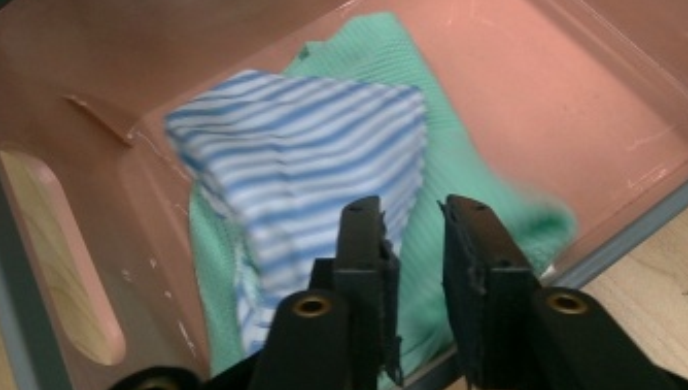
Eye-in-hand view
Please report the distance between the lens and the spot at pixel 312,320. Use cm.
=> approximately 6.6 centimetres
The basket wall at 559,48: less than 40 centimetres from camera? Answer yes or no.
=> yes
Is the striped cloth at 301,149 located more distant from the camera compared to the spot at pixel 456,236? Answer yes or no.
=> yes
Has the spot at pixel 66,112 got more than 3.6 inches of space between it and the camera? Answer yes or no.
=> yes
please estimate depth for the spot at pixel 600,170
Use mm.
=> approximately 192 millimetres
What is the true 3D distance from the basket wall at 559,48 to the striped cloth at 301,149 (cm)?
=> approximately 14.5 centimetres
